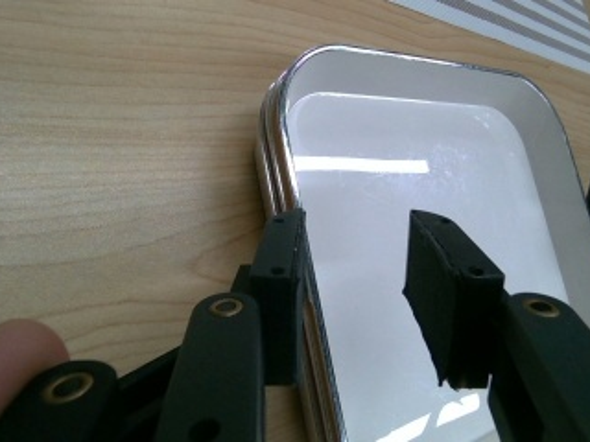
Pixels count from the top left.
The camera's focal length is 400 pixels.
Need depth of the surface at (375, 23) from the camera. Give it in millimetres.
I'd say 207 millimetres.
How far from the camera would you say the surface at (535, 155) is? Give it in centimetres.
Maybe 19.2 centimetres.
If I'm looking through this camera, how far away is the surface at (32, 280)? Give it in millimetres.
Depth: 104 millimetres.
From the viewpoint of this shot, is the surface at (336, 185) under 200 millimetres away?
yes
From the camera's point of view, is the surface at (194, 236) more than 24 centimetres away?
no
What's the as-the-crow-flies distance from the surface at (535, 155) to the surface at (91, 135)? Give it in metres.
Close to 0.193 metres.
